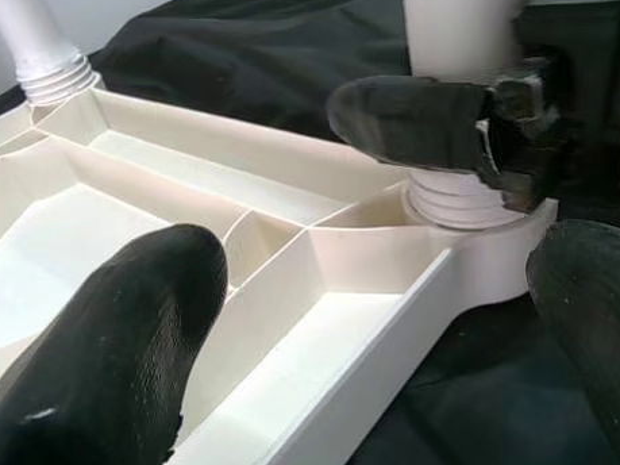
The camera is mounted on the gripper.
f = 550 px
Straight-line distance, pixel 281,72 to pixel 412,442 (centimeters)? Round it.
About 26 centimeters
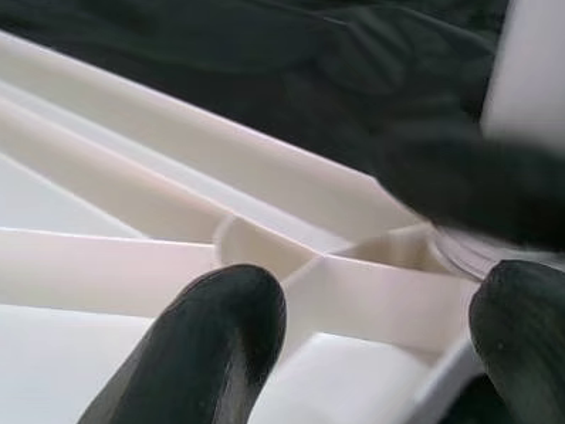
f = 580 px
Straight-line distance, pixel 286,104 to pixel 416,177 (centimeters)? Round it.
About 20 centimeters
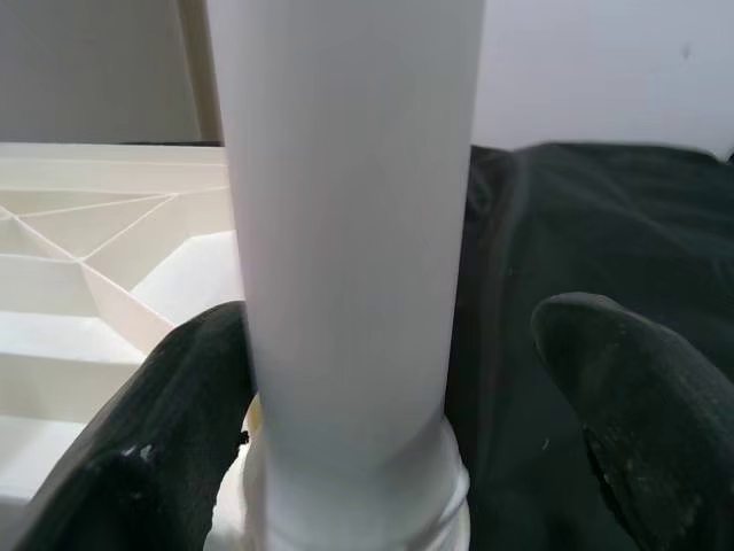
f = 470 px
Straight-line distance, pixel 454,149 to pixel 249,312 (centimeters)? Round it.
About 4 centimeters
